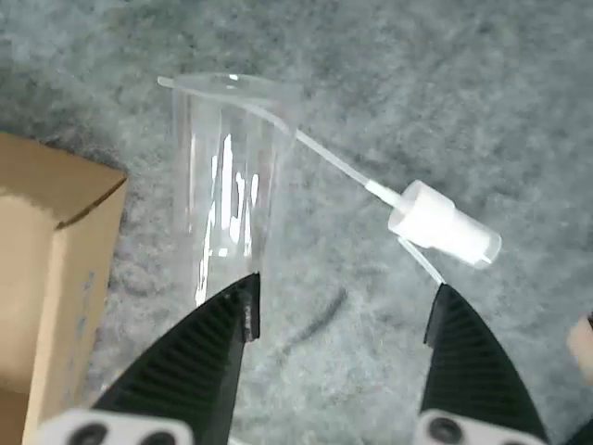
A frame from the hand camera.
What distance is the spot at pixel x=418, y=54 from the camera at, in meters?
The camera is 0.16 m from the spot at pixel x=418, y=54.

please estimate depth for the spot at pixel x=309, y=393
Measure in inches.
About 9 in.

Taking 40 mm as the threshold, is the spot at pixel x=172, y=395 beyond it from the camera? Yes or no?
Yes.

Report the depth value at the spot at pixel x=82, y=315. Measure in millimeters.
Somewhere near 181 mm.

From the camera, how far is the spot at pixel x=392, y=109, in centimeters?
Depth: 17 cm.

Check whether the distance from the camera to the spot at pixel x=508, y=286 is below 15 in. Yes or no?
Yes.

